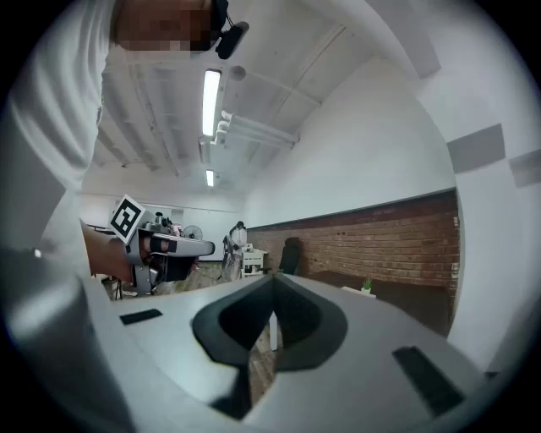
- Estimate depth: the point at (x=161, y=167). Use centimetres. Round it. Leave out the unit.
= 377
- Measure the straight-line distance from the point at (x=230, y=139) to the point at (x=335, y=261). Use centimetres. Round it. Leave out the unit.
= 305
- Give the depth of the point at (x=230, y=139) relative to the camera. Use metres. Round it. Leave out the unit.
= 2.57
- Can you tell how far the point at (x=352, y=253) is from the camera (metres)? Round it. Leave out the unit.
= 1.19
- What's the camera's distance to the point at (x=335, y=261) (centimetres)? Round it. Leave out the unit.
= 137
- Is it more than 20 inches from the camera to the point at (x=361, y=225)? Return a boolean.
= true
